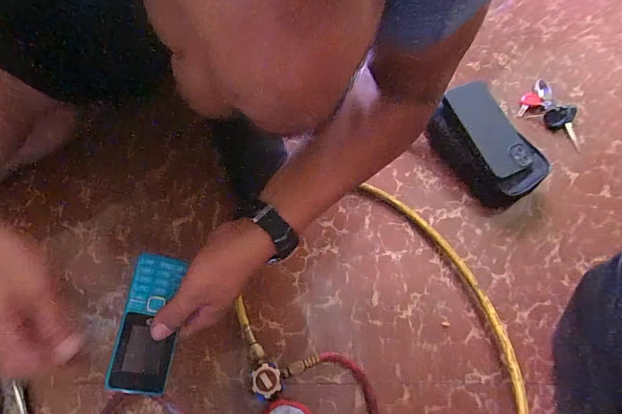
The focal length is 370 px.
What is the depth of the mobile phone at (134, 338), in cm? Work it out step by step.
Edges: (167, 256), (132, 394)
True span across the line of sight ≈ 13.5 cm
Apparent span = √((167 − 132)² + (394 − 256)²) = 142 px
Depth = focal length × true span / apparent span = 370 × 13.5 / 142 = 35.2 cm
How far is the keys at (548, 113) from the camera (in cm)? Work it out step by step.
Edges: (516, 114), (578, 148)
True span across the line of sight ≈ 12.1 cm
Apparent span = √((578 − 516)² + (148 − 114)²) = 71 px
Depth = focal length × true span / apparent span = 370 × 12.1 / 71 = 63.1 cm
